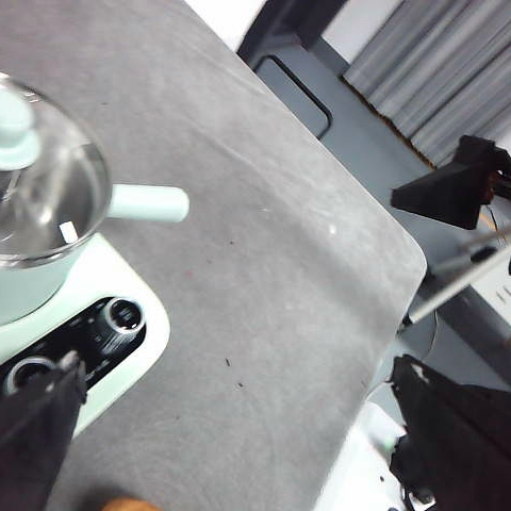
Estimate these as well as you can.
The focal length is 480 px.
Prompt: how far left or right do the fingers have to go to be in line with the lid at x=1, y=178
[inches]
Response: left: 6.1 inches

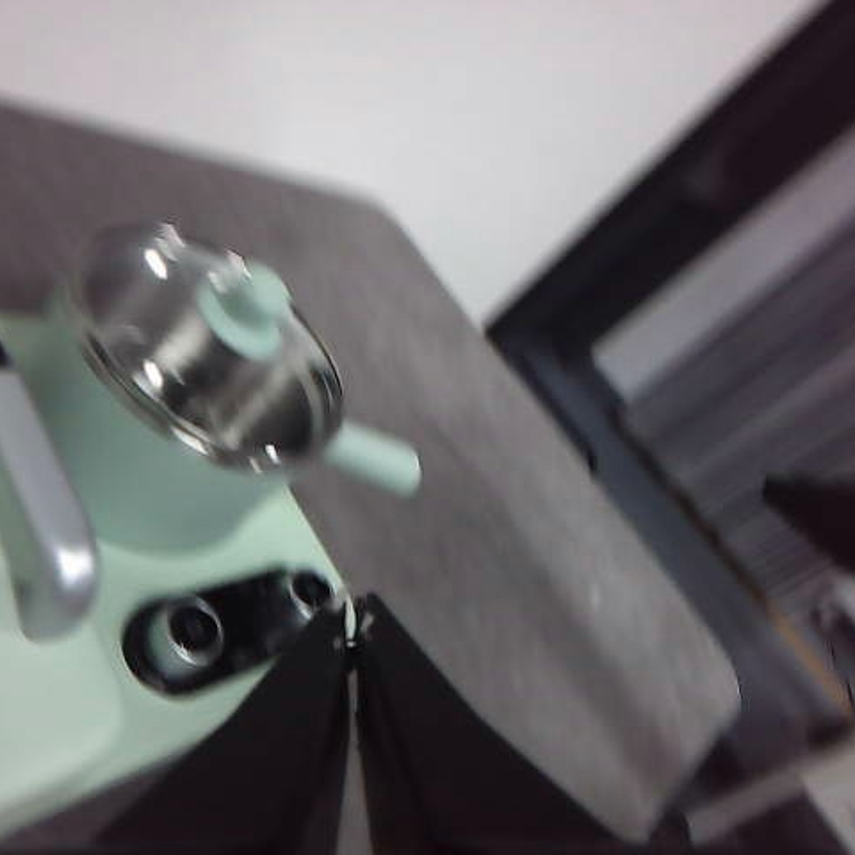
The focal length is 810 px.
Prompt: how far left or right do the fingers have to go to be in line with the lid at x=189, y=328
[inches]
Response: left: 3.3 inches

